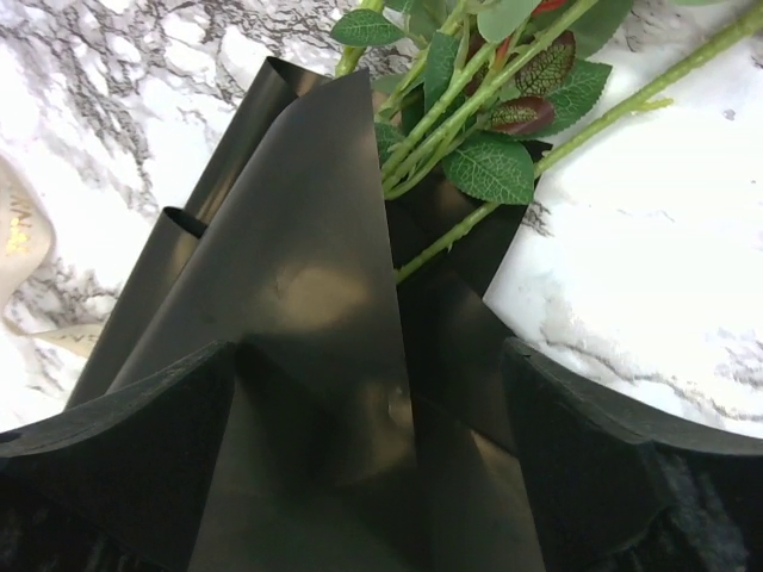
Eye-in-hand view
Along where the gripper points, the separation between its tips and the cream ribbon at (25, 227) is 12 centimeters.
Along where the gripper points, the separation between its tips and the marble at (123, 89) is 16 centimeters.
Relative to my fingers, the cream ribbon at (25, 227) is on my left.
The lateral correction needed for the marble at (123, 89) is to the left.
